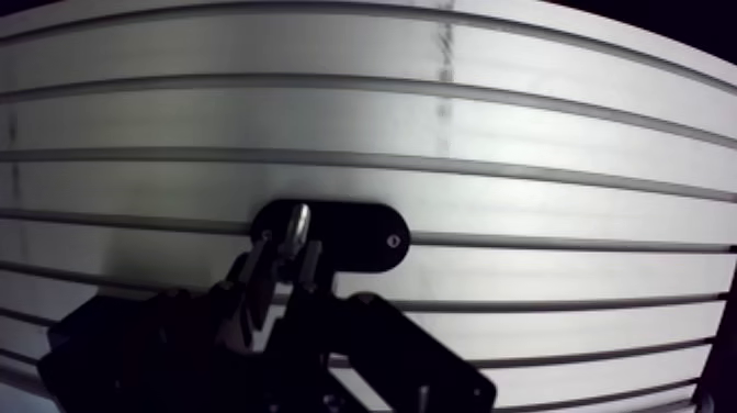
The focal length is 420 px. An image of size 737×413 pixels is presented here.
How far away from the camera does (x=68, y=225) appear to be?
0.901 feet

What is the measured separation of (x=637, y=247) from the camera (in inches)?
11.56

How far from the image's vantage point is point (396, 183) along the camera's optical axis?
10.80 inches

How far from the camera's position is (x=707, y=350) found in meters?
0.318

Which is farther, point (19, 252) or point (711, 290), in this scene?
point (711, 290)

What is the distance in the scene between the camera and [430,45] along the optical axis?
0.255 metres

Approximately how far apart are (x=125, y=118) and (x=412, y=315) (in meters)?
0.251

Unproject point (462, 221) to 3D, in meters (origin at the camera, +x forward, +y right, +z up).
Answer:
(0.280, 0.066, -0.002)

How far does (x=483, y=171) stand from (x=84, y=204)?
29.7 cm

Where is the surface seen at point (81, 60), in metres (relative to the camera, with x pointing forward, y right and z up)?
(0.248, -0.213, 0.118)

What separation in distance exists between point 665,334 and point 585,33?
0.911ft

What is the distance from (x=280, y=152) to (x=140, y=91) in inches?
4.41

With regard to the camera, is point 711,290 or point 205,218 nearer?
point 205,218

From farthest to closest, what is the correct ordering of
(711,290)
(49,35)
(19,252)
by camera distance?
(711,290)
(19,252)
(49,35)

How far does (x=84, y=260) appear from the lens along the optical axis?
28.1 cm

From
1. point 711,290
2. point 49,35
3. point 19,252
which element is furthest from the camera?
point 711,290

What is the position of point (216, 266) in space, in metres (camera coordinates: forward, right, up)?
(0.284, -0.104, -0.034)

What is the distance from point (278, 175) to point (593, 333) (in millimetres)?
280

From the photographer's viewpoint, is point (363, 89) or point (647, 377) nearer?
point (363, 89)

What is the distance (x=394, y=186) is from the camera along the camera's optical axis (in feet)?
0.900

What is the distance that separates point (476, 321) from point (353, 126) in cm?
16.5

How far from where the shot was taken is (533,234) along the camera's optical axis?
0.930 ft

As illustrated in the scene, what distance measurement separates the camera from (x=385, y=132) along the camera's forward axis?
267 mm
